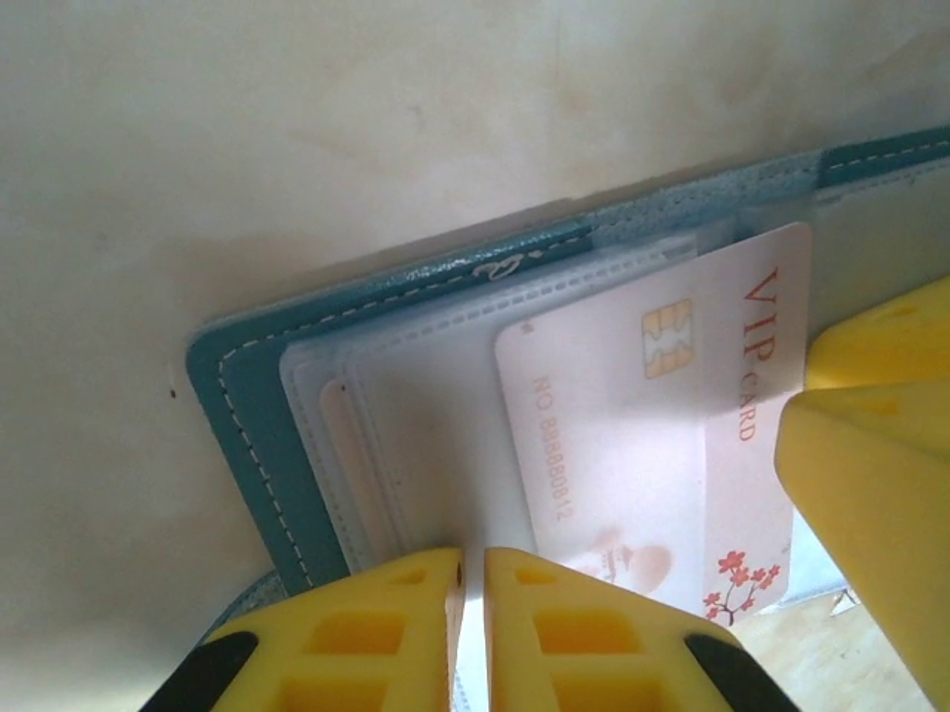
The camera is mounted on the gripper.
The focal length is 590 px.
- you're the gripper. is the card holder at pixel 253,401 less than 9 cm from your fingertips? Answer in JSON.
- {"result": true}
